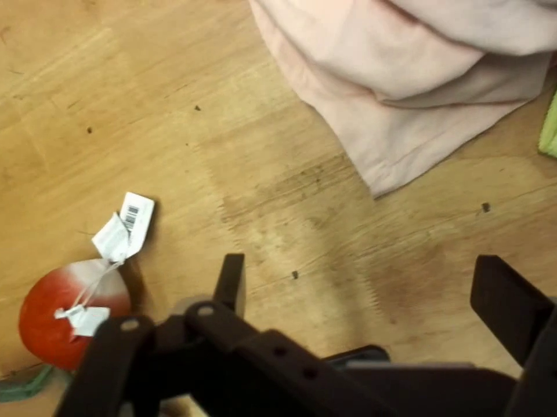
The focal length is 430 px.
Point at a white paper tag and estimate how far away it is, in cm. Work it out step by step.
Location: (109, 239)
Edge pixels: (102, 256), (126, 228)
Size in pixels = √((126 − 102)² + (256 − 228)²) = 37 px
Physical size ≈ 3.1 cm
Depth = focal length × physical size / size in pixels = 430 × 3.1 / 37 = 36.0 cm
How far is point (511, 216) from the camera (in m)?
0.281
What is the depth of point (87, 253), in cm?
35.8
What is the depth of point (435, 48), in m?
0.222
